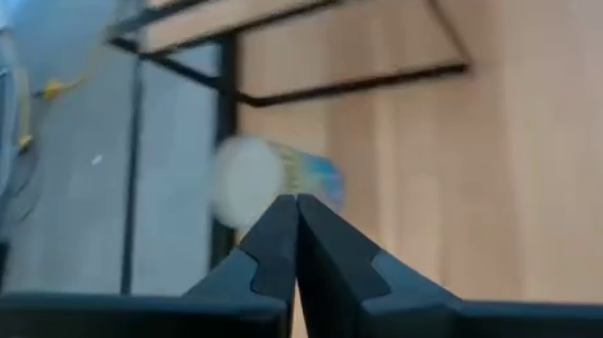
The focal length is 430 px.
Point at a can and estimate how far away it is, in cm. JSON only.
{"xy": [270, 176], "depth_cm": 29.7}
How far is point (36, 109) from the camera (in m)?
2.52
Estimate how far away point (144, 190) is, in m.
1.80
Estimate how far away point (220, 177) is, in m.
0.33
